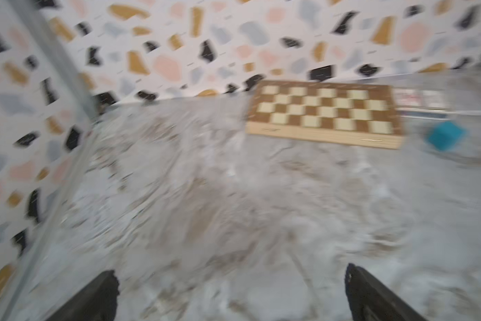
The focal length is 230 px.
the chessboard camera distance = 37.8 centimeters
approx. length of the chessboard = 23.9 centimeters
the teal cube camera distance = 33.3 centimeters
